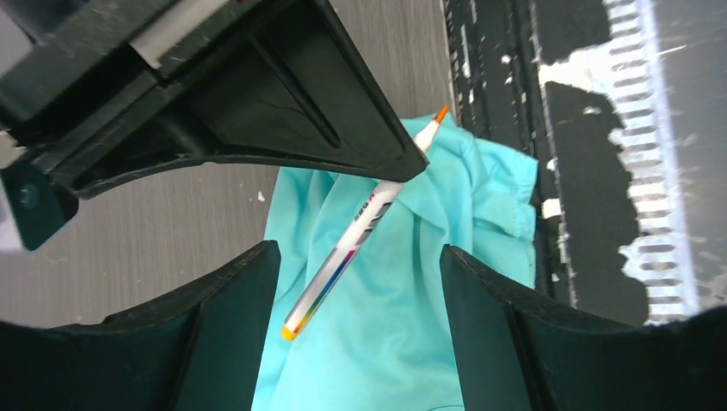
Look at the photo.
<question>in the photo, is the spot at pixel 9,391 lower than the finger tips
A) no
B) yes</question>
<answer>B) yes</answer>
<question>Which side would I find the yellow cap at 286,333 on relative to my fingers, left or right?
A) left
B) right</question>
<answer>A) left</answer>
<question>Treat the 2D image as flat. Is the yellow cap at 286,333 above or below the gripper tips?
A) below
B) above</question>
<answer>A) below</answer>
